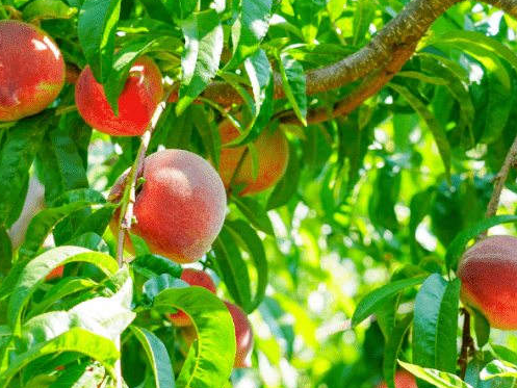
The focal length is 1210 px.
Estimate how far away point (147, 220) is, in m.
0.79
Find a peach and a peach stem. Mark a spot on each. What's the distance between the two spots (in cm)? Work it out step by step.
Peach: pixel (509, 281), depth ≈ 82.0 cm
Peach stem: pixel (134, 173), depth ≈ 75.8 cm
Gap in the image plane ≈ 25.4 cm
Depth gap = 82.0 - 75.8 = 6.2 cm
Straight-line distance = √(gap in the image plane² + depth gap²) = √(25.4² + 6.2²) = 26.1 cm
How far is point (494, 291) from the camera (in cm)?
82.4
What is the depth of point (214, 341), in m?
0.68
